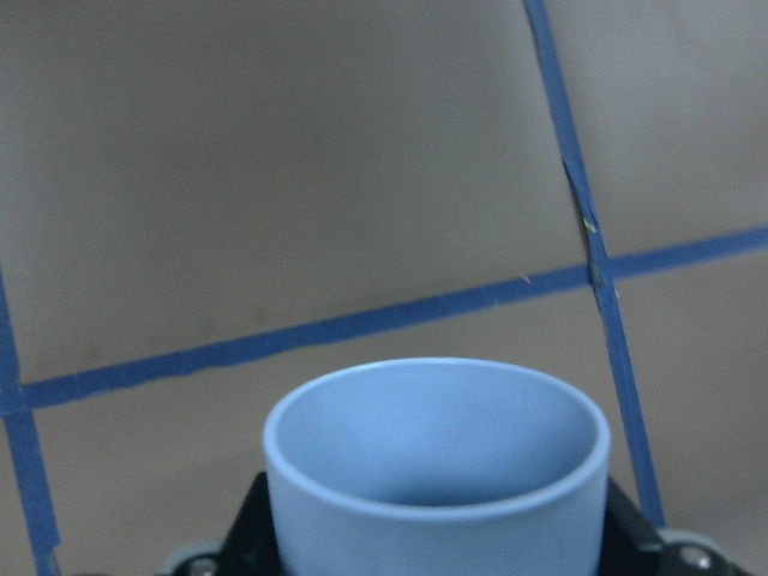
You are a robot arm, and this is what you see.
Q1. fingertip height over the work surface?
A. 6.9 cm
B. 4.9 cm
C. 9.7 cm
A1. A. 6.9 cm

